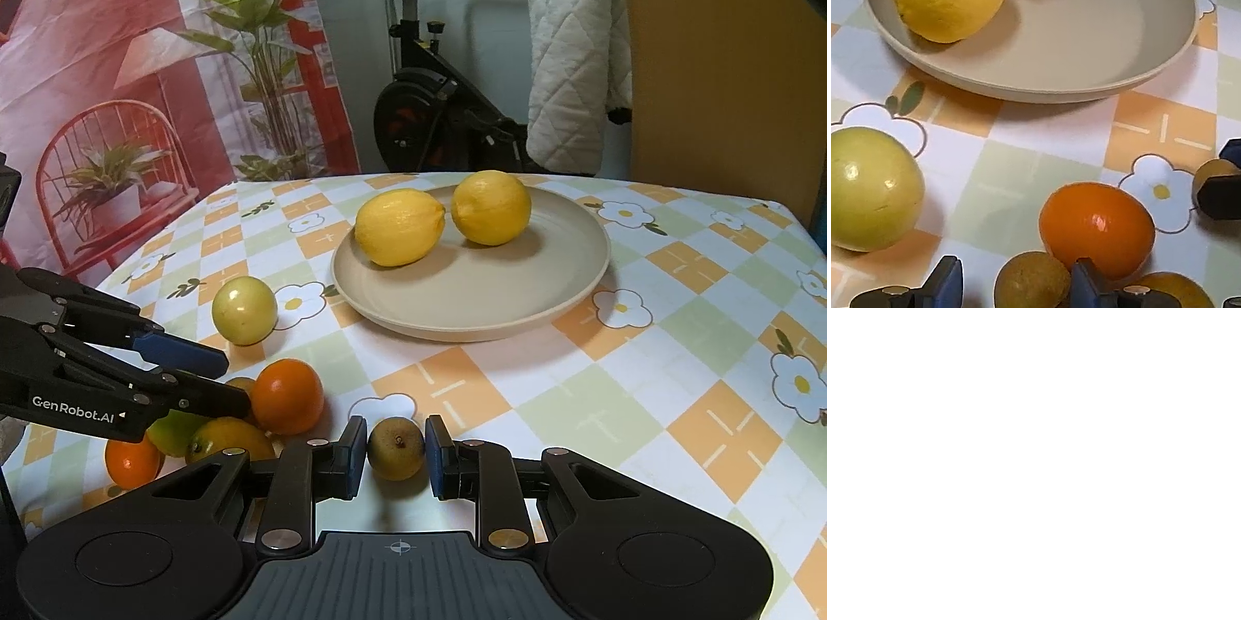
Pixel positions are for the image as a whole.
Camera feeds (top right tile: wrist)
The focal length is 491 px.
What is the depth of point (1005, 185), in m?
0.216
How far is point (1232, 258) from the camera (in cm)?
20.0
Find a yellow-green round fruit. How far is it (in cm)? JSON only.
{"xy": [861, 187], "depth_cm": 16.4}
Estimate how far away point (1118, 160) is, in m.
0.229
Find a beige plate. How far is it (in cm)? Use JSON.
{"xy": [1130, 39], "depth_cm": 27.9}
